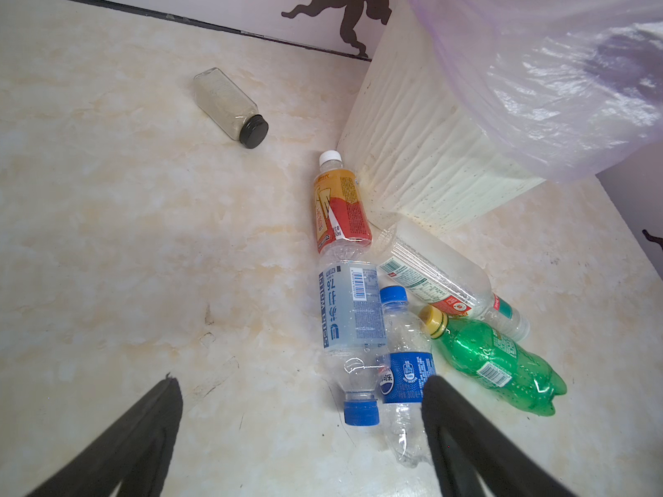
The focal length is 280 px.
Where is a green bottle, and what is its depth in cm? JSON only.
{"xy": [481, 353], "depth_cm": 29.0}
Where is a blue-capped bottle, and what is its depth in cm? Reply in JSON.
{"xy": [406, 375], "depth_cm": 26.0}
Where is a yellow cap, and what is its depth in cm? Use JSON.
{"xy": [434, 318], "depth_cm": 30.3}
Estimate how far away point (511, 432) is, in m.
0.317
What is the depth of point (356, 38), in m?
0.558
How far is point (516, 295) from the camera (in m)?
0.399
